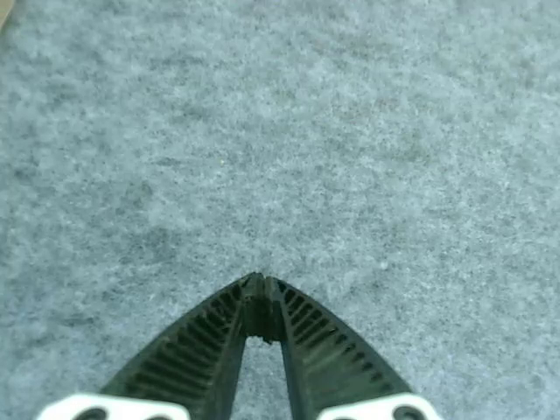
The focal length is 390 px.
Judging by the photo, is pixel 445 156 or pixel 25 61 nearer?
pixel 25 61

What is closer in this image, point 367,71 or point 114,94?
point 114,94

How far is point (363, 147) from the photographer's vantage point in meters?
0.16

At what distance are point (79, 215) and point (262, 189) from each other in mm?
62

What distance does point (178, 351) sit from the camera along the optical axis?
0.284 feet

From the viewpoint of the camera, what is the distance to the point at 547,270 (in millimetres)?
162

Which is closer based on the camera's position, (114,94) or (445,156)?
(114,94)

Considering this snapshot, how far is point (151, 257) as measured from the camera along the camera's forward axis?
0.13m

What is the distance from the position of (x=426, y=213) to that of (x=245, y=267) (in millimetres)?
74

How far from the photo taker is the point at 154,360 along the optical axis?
83 mm

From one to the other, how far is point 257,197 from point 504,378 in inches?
4.56

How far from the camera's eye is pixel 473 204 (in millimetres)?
161

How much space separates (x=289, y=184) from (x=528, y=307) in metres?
0.11

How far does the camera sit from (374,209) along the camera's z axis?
152 mm

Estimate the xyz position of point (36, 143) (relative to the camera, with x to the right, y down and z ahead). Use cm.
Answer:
(-8.5, -2.3, 13.3)

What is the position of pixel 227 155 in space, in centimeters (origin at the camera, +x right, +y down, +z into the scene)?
(-2.3, -2.0, 14.5)

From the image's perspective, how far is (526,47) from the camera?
18.1 cm
